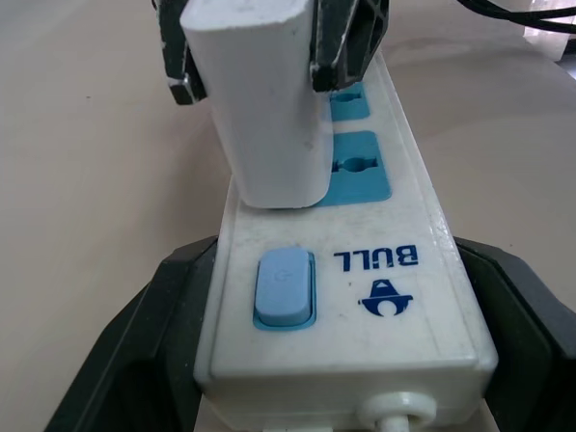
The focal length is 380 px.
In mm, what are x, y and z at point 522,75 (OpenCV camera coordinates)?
(123, -74, 197)

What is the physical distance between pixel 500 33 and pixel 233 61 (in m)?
0.236

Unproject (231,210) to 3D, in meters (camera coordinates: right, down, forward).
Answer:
(-0.015, -0.001, 0.101)

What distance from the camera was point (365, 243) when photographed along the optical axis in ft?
0.288

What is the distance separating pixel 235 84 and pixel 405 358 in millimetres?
57

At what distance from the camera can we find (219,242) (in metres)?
0.094

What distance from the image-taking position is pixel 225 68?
6.4 centimetres

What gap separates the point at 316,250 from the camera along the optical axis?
8.8cm

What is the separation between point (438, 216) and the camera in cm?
9.1

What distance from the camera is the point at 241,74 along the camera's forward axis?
6.5 cm

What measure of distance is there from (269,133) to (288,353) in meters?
0.042

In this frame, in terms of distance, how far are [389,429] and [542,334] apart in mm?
33

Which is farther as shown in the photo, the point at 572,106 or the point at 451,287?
the point at 572,106

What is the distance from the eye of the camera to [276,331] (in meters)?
0.075

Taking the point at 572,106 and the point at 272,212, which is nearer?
the point at 272,212

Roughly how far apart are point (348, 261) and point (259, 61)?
0.150 ft

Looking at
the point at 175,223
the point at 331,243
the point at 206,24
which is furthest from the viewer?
the point at 175,223

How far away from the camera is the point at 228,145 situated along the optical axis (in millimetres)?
78

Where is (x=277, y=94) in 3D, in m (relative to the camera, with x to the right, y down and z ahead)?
(-0.002, -0.022, 0.067)

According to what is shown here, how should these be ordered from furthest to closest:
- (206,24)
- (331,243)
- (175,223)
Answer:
(175,223), (331,243), (206,24)

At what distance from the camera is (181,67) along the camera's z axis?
0.067m
